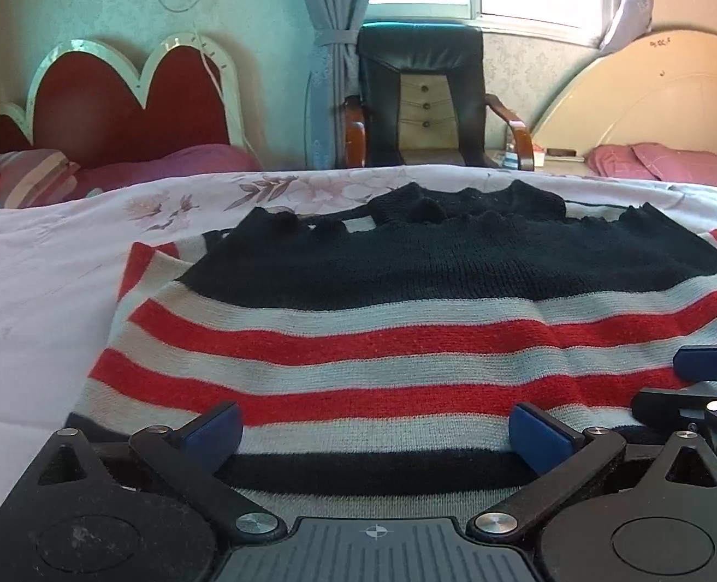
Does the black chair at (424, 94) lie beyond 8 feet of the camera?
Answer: nope
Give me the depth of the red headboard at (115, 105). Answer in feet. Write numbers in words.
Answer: four feet
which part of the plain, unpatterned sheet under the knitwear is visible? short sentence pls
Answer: The sheet isn't plain; it has a floral print, visible along its far side behind the knitwear.
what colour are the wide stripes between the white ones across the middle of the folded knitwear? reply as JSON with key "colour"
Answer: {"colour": "red"}
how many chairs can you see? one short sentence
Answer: There is one chair in view.
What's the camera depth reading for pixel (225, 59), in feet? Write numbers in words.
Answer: four feet
